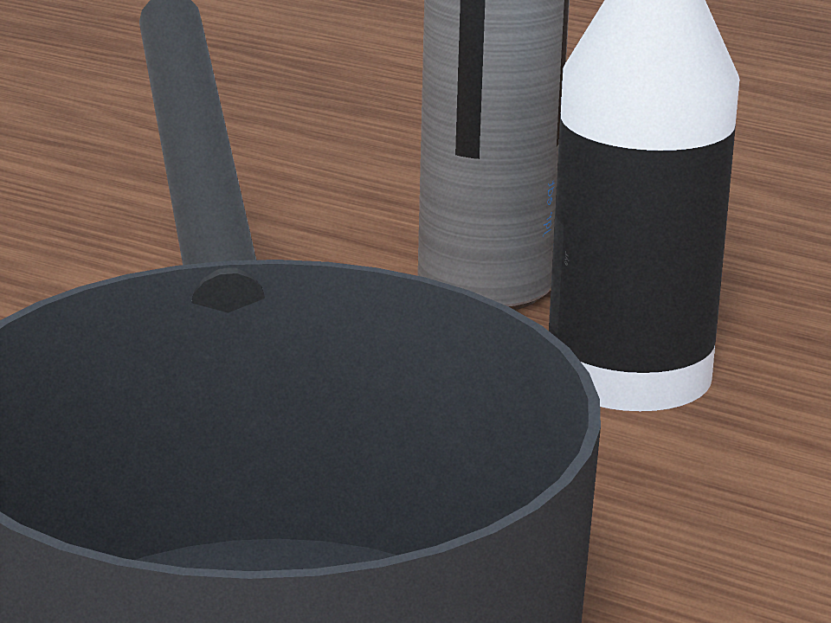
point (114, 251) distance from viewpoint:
84.9 centimeters
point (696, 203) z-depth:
70.6 centimeters
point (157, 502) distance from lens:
63.1 centimeters
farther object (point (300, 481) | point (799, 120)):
point (799, 120)
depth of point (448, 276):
79.9 centimeters
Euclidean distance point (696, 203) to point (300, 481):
16.9 centimeters
